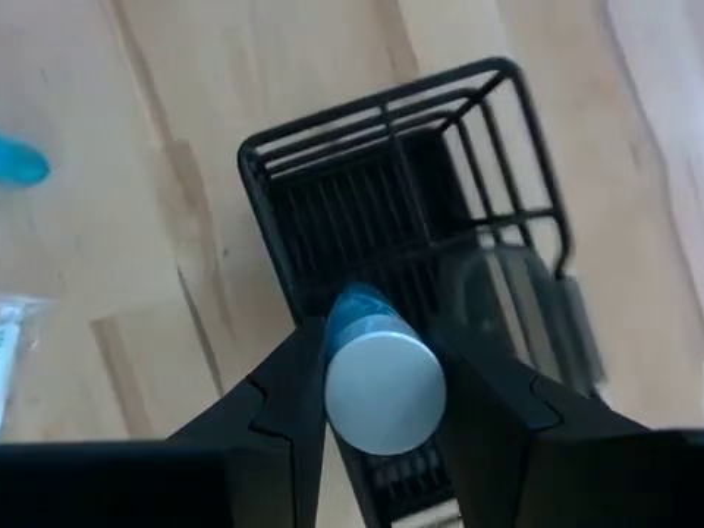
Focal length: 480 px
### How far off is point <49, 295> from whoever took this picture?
0.206 metres

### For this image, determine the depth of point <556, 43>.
0.223 metres

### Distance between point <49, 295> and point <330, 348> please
0.175 metres

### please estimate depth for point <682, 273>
0.231 metres

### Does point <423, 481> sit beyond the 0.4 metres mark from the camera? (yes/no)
No

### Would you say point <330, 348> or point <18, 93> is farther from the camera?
Point <18, 93>

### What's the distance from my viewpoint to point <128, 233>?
0.208 metres

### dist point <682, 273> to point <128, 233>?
0.260 metres

